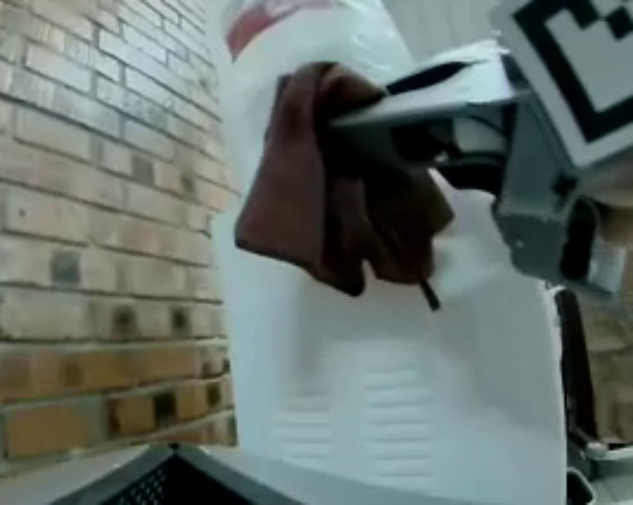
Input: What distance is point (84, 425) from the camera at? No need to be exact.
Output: 31 centimetres, roughly.
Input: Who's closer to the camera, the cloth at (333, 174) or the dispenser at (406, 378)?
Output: It's the cloth.
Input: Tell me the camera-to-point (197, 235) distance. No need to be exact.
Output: 60 centimetres.
